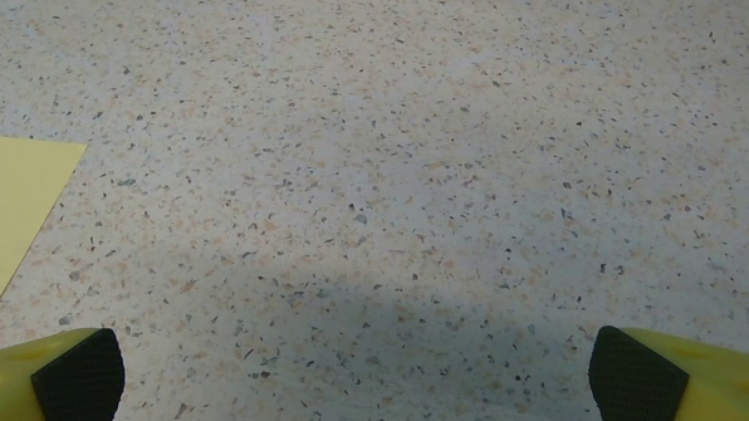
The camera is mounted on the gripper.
### Find the depth of the paper seen at (4,182).
I'd say 20.8 centimeters.

### In which lateral direction, left or right, does the paper seen at (4,182) sit relative to the gripper?
Left!

